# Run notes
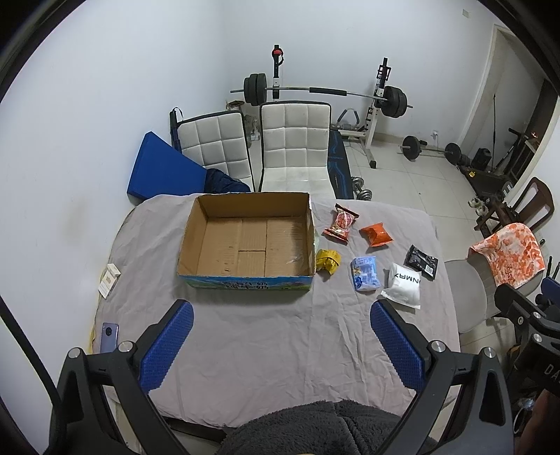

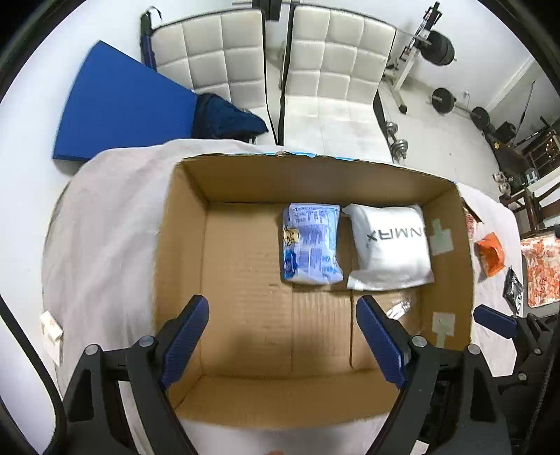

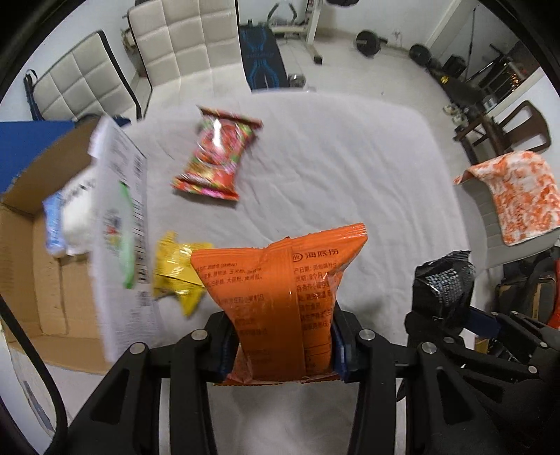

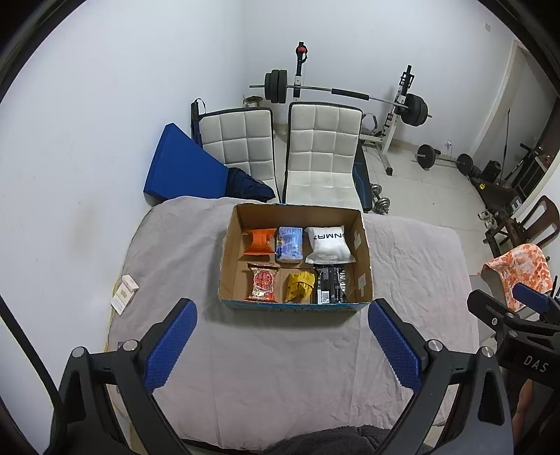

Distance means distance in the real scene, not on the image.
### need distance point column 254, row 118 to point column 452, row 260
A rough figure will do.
~1.03 meters.

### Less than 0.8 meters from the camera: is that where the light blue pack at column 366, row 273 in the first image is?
Yes.

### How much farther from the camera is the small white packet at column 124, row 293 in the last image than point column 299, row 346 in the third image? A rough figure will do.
0.39 meters.

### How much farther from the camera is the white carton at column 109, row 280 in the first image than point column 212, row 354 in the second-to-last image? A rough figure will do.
0.45 meters.

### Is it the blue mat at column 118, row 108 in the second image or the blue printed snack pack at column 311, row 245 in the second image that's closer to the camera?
The blue printed snack pack.

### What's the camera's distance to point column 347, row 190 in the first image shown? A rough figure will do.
~1.59 meters.

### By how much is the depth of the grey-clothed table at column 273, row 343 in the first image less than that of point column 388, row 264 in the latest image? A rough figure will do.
0.10 meters.

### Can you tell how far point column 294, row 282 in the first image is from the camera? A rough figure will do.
~0.50 meters.

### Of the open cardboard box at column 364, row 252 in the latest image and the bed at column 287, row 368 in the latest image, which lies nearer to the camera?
The bed.

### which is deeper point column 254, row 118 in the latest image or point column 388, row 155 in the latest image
Point column 388, row 155 in the latest image.

